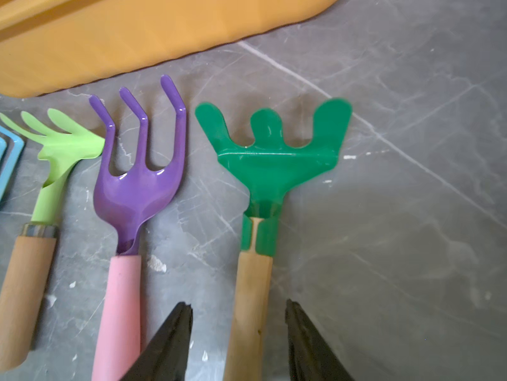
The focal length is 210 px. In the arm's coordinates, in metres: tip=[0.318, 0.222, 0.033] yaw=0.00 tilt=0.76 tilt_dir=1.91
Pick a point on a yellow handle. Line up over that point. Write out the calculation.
Yellow handle: at (14, 322)
Going straight down, the gripper lands at: (236, 309)
Offset right in the image ≈ -0.157 m
Offset up in the image ≈ -0.019 m
Image right, in the arm's axes = (cos(yaw), sin(yaw)) = (cos(0.00), sin(0.00)) = (1.000, 0.000)
Image up, in the arm's axes = (-sin(yaw), cos(yaw)) = (0.000, 1.000)
Move = offset right × image right + offset up × image up = -0.157 × (1.000, 0.000) + (-0.019) × (0.000, 1.000) = (-0.157, -0.019) m
New position = tip + move = (0.318, 0.222) + (-0.157, -0.019) = (0.161, 0.203) m
Length of the move = √((-0.157)² + (-0.019)²) = 0.158 m
Lined up already (within 0.02 m)? 0.158 ≥ 0.02, so no
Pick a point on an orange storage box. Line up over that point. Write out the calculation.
Orange storage box: at (28, 48)
Going straight down, the gripper lands at: (236, 309)
Offset right in the image ≈ -0.136 m
Offset up in the image ≈ 0.148 m
Image right, in the arm's axes = (cos(yaw), sin(yaw)) = (cos(0.00), sin(0.00)) = (1.000, 0.000)
Image up, in the arm's axes = (-sin(yaw), cos(yaw)) = (0.000, 1.000)
Move = offset right × image right + offset up × image up = -0.136 × (1.000, 0.000) + 0.148 × (0.000, 1.000) = (-0.136, 0.148) m
New position = tip + move = (0.318, 0.222) + (-0.136, 0.148) = (0.182, 0.370) m
Length of the move = √((-0.136)² + 0.148²) = 0.201 m
Lined up already (within 0.02 m)? 0.201 ≥ 0.02, so no
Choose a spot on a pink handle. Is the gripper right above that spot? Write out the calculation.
Pink handle: at (117, 347)
Going straight down, the gripper lands at: (236, 309)
Offset right in the image ≈ -0.071 m
Offset up in the image ≈ -0.024 m
Image right, in the arm's axes = (cos(yaw), sin(yaw)) = (cos(0.00), sin(0.00)) = (1.000, 0.000)
Image up, in the arm's axes = (-sin(yaw), cos(yaw)) = (0.000, 1.000)
Move = offset right × image right + offset up × image up = -0.071 × (1.000, 0.000) + (-0.024) × (0.000, 1.000) = (-0.071, -0.024) m
New position = tip + move = (0.318, 0.222) + (-0.071, -0.024) = (0.247, 0.198) m
Length of the move = √((-0.071)² + (-0.024)²) = 0.075 m
Lined up (within 0.02 m)? 0.075 ≥ 0.02, so no
